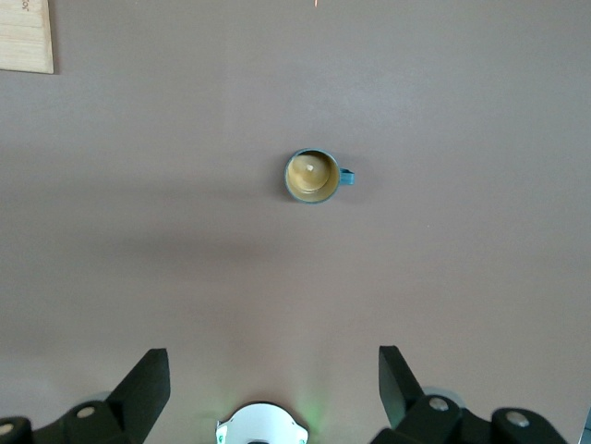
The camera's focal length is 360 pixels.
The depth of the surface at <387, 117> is 599 mm.
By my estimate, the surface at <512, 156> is 615 mm from the camera.
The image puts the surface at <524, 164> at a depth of 619 mm.
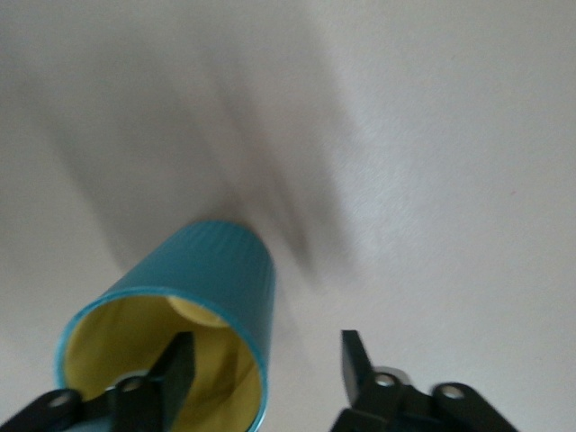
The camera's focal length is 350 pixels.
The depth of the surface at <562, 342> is 229 mm.
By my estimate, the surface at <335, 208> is 207 mm from the camera.
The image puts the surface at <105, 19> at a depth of 182 mm.
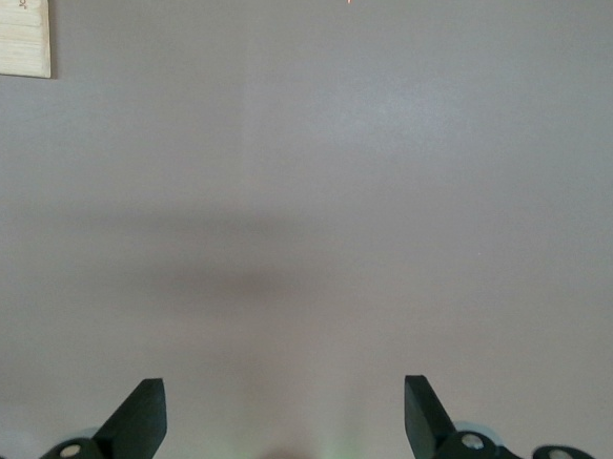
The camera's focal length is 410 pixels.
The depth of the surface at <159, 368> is 669 mm.
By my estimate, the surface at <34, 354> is 670 mm from the camera.
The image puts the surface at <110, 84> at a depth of 589 mm.
